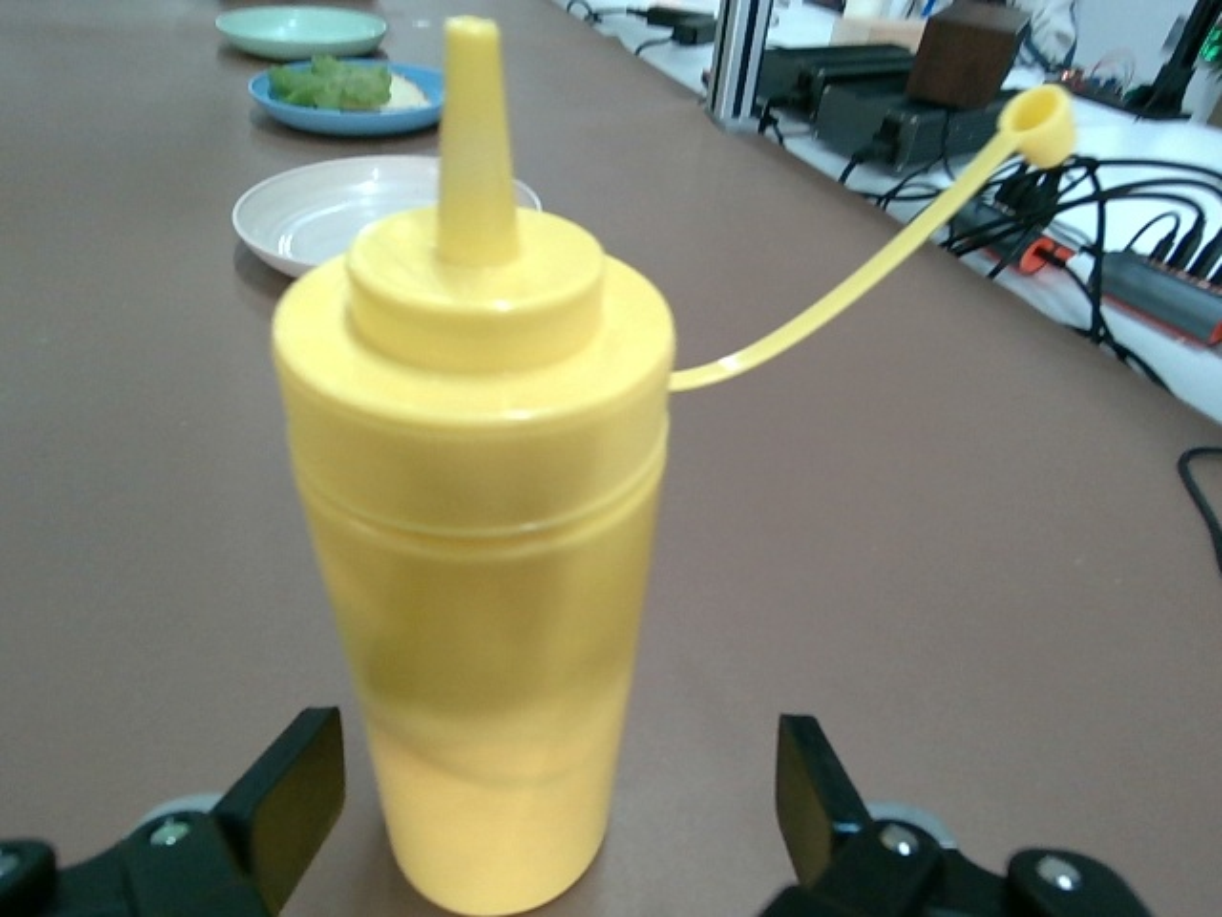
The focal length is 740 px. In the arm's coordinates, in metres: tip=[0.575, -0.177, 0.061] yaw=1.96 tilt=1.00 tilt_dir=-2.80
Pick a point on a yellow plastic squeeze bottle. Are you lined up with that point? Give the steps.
Yellow plastic squeeze bottle: pixel (472, 363)
Where the gripper would land, going straight down: (566, 730)
Gap right in the image ≈ -0.014 m
Gap up in the image ≈ -0.005 m (measured parallel to the ground, though from here the point appears above the landing spot)
Image right, in the arm's axes = (cos(yaw), sin(yaw)) = (cos(1.96), sin(1.96)) = (-0.379, 0.925)
Image up, in the arm's axes = (-sin(yaw), cos(yaw)) = (-0.925, -0.379)
Move = gap right × image right + gap up × image up = -0.014 × (-0.379, 0.925) + (-0.005) × (-0.925, -0.379) = (0.010, -0.011) m
Goal = tip + move = (0.575, -0.177) + (0.010, -0.011) = (0.585, -0.188) m
Length of the move = √(0.010² + (-0.011)²) = 0.015 m
Lined up (within 0.02 m)? 0.015 < 0.02, so yes
